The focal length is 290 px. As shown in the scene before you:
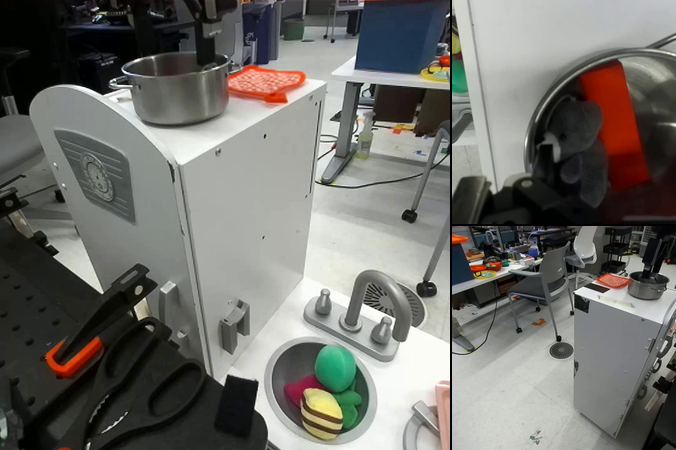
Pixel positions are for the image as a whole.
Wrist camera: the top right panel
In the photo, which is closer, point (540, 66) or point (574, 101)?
point (574, 101)

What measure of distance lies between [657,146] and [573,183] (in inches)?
2.68

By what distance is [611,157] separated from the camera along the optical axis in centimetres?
19.4

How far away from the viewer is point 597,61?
15.0cm

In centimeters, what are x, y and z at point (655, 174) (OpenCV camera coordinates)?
(6.4, 4.4, 19.8)

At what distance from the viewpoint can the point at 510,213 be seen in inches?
4.42

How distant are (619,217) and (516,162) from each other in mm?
87

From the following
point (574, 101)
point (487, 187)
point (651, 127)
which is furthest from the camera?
point (651, 127)

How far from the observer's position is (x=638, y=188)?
0.20 meters

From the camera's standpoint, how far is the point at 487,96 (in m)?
0.21

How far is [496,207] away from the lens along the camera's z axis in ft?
0.36

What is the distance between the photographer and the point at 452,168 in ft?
3.86

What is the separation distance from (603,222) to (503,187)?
0.05 metres

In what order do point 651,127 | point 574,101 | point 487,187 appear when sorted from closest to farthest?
point 487,187
point 574,101
point 651,127

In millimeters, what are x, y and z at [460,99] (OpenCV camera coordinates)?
(-209, -24, 605)

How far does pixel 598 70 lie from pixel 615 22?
1.60 inches

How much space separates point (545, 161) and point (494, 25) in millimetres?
106

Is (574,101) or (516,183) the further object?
(574,101)

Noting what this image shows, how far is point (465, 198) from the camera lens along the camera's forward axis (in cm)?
10.4

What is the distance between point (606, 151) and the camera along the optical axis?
0.19m

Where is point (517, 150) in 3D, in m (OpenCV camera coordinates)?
(-0.035, 0.029, 0.220)

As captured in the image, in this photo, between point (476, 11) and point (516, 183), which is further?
point (476, 11)

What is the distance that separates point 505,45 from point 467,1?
0.113 feet
